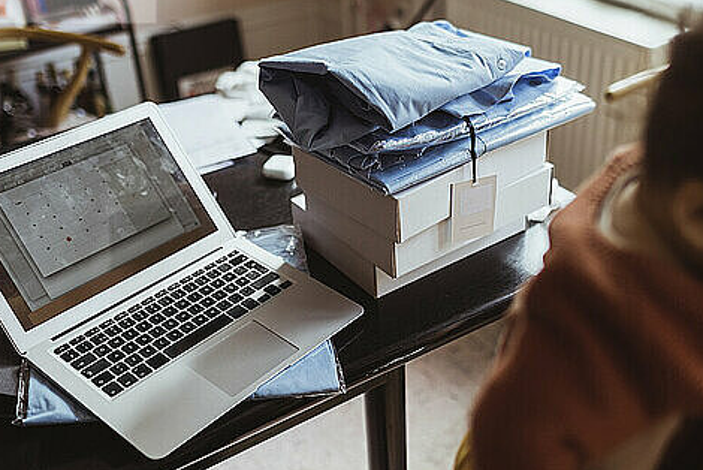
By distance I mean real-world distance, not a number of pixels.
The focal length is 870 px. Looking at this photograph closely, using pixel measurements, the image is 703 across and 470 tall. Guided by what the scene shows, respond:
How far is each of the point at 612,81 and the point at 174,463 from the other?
1.53 meters

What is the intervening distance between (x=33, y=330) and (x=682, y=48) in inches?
33.0

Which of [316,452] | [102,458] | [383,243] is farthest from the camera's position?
[316,452]

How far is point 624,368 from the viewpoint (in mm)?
536

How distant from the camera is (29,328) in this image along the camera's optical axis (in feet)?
3.48

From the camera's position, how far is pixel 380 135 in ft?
3.44

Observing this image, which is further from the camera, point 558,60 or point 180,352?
point 558,60

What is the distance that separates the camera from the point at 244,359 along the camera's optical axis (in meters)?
1.02

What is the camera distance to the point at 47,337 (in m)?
1.07

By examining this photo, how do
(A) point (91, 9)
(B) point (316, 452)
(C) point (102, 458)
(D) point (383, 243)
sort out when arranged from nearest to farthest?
(C) point (102, 458) < (D) point (383, 243) < (B) point (316, 452) < (A) point (91, 9)

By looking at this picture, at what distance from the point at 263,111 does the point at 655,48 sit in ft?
3.07

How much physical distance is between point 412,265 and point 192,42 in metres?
2.27

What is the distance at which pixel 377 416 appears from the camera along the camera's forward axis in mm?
1227

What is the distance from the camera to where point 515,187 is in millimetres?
1159

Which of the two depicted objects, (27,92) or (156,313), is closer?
(156,313)

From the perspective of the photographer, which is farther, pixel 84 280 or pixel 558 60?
pixel 558 60

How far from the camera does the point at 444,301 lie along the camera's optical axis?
43.4 inches

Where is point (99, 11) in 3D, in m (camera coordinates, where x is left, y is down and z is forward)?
(0.82, -0.73, 2.84)

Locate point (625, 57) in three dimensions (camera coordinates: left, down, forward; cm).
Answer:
(-65, -42, 201)

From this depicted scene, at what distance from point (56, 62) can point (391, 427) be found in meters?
2.21

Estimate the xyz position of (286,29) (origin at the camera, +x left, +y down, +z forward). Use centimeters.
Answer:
(26, -81, 342)

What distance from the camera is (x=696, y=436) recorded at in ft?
1.89

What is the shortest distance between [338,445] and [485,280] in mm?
947
